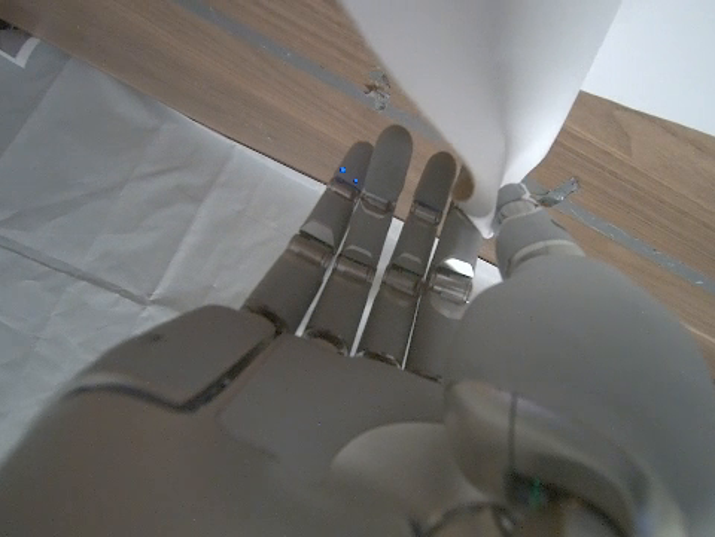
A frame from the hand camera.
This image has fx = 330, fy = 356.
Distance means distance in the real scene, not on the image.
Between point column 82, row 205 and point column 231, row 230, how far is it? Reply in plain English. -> Between point column 231, row 230 and point column 82, row 205, the distance is 208 millimeters.
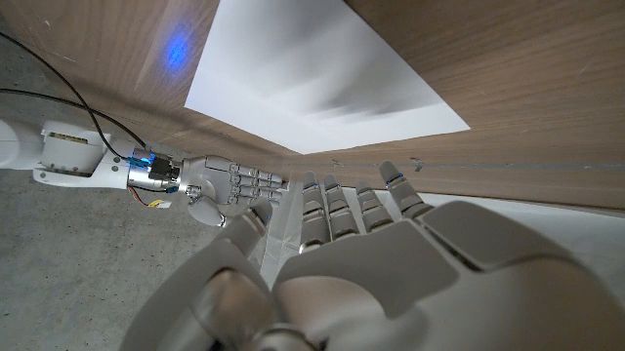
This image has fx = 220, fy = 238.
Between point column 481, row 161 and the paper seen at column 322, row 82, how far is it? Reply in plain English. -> Between the paper seen at column 322, row 82 and point column 481, row 161, the distance is 244 millimeters.
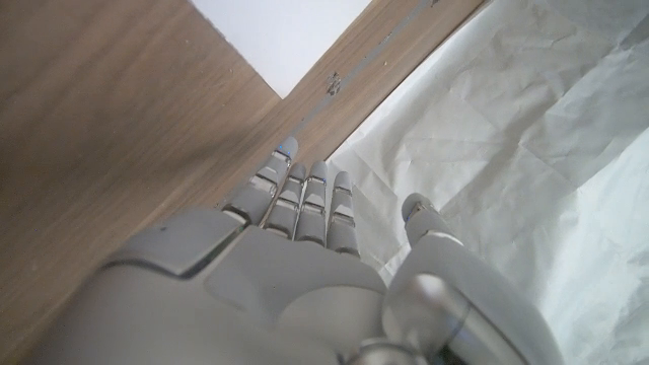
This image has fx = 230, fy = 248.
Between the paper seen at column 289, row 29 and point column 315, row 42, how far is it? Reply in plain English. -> Between point column 315, row 42 and the paper seen at column 289, row 29, the distance is 35 millimeters.
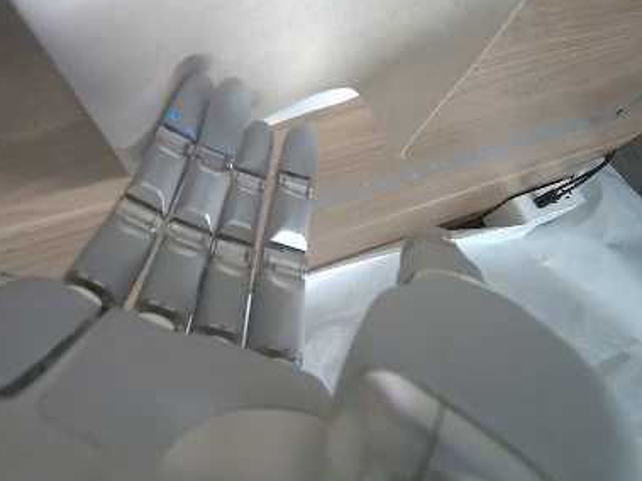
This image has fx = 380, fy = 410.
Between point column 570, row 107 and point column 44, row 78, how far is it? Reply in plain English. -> Between point column 44, row 78 and point column 570, row 107, the distance is 432 millimeters.
